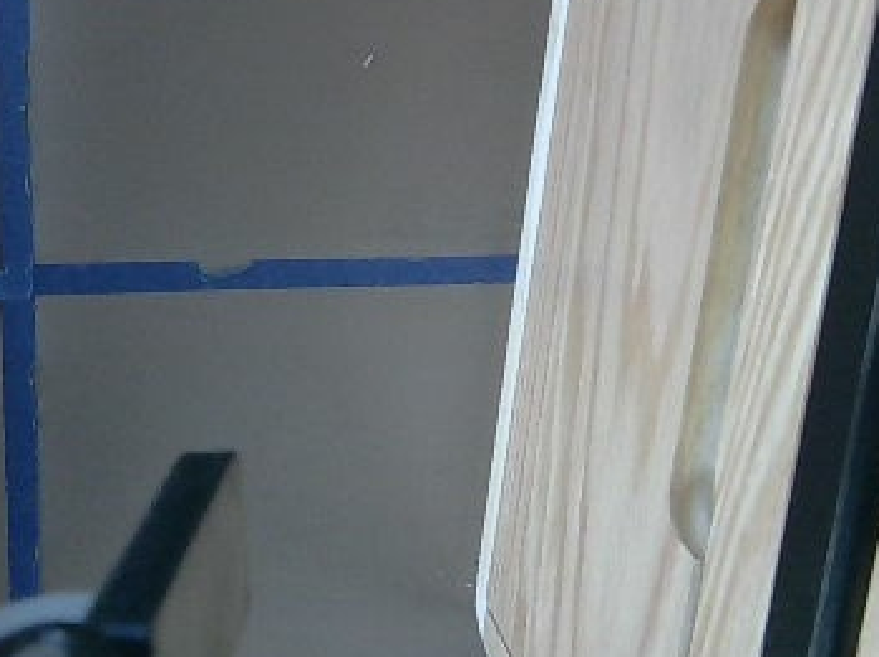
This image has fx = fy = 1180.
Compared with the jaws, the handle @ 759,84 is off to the right.
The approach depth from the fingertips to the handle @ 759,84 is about 10.4 centimetres.
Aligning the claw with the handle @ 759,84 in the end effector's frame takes 3.9 centimetres to the right and 4.3 centimetres up.
